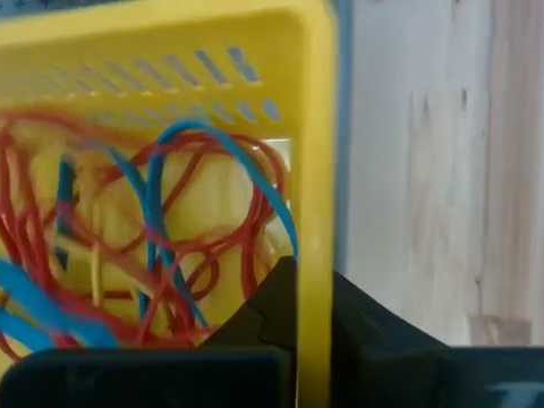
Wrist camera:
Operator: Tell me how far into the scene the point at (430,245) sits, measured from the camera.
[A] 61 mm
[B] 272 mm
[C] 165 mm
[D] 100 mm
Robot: [B] 272 mm
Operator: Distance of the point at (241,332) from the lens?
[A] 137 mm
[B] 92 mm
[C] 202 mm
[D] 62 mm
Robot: [D] 62 mm
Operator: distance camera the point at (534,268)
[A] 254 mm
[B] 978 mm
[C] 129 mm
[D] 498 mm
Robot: [A] 254 mm
